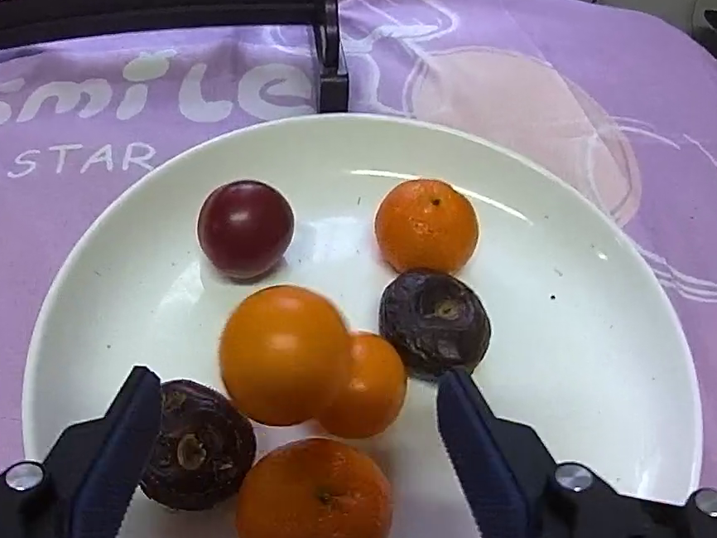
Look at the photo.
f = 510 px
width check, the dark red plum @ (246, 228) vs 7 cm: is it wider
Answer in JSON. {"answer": false}
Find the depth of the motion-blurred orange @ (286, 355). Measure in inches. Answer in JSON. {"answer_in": 5.0}
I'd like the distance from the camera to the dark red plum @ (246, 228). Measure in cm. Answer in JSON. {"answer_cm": 19.6}
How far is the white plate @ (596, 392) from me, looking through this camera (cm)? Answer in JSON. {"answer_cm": 18.4}
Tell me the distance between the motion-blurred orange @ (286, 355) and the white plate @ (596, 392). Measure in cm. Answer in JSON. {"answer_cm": 14.6}
